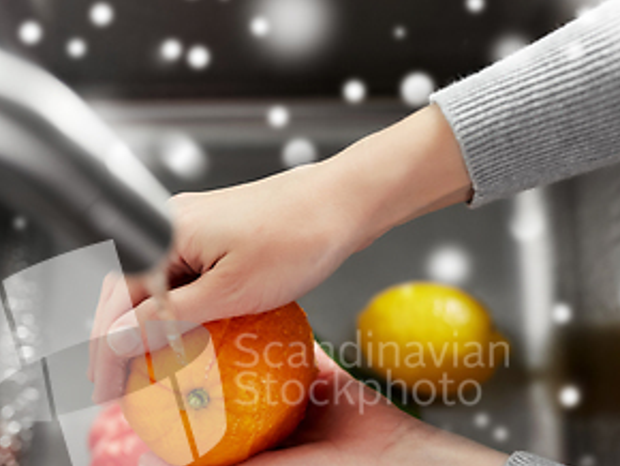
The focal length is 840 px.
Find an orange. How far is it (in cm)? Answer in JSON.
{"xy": [223, 390], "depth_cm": 30.7}
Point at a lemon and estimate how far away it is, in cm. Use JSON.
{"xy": [430, 340], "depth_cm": 46.1}
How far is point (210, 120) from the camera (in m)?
0.53
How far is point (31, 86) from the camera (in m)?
0.18
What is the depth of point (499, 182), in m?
0.33
